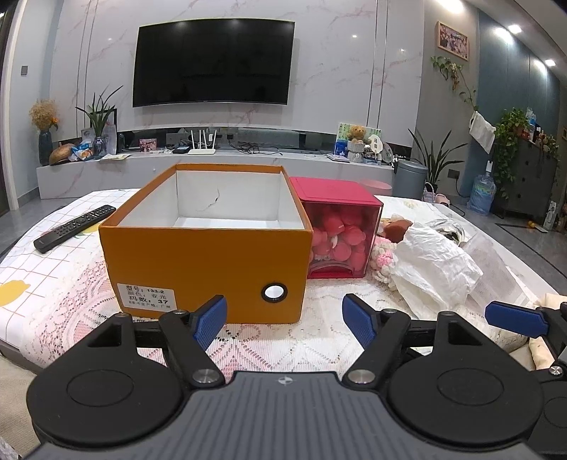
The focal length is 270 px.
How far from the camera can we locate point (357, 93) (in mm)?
1800

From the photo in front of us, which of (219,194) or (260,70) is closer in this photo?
(219,194)

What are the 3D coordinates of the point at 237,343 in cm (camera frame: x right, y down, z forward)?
(-4.8, 10.9, 25.6)

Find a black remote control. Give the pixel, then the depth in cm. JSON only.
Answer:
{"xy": [74, 228], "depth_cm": 40.0}

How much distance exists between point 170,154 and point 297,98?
1007 millimetres

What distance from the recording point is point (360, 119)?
1903 mm

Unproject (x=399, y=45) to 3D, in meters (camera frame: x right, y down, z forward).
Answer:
(0.942, -1.581, 1.613)

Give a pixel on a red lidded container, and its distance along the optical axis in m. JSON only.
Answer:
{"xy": [342, 241], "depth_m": 0.360}

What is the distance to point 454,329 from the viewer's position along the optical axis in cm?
7.7

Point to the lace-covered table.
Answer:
(283, 339)

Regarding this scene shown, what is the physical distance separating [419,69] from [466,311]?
7.437 feet

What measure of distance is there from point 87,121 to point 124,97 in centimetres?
41.1

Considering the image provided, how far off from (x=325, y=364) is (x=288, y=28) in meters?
1.99

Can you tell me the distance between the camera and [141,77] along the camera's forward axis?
146.4 centimetres

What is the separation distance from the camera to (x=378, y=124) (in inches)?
75.92

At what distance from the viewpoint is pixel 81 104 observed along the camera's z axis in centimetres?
151.9

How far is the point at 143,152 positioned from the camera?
5.783 feet

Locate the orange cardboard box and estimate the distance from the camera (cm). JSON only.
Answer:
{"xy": [209, 268], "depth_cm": 24.5}

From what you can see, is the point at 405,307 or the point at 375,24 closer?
the point at 405,307

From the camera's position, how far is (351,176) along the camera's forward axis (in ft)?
6.06

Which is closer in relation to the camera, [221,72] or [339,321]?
[339,321]
